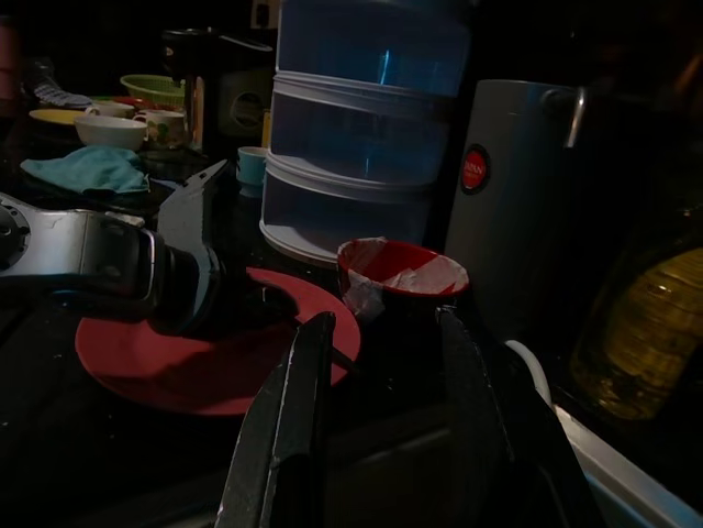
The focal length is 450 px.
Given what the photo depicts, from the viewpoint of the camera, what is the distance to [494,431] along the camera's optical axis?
0.071 metres

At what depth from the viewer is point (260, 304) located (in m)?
0.328

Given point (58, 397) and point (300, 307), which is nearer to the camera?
point (58, 397)

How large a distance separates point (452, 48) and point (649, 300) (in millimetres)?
361

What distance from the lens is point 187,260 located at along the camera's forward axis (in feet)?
0.945

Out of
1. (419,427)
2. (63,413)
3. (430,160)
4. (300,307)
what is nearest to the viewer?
(63,413)

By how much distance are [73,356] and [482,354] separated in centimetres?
34.9

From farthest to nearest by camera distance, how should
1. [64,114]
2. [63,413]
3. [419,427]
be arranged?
[64,114] → [419,427] → [63,413]

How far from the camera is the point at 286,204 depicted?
2.053 feet

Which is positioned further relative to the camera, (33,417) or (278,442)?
(33,417)

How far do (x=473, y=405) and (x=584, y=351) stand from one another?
403 millimetres

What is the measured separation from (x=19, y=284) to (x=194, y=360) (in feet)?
0.459

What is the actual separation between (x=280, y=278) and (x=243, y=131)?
0.503m

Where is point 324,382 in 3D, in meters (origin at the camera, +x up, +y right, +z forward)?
(-0.024, -0.005, 0.081)

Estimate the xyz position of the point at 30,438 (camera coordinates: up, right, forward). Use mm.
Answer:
(-111, -194, 263)

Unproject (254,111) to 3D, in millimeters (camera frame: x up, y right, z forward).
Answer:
(285, -196, 879)

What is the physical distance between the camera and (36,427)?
27.1 centimetres

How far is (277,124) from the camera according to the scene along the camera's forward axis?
0.585 metres

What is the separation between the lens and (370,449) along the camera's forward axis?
35.0cm

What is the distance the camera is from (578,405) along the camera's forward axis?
39.8 centimetres

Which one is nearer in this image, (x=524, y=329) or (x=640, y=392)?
(x=640, y=392)

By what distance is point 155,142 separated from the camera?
39.43 inches

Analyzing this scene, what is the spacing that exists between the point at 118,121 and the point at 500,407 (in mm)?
1069
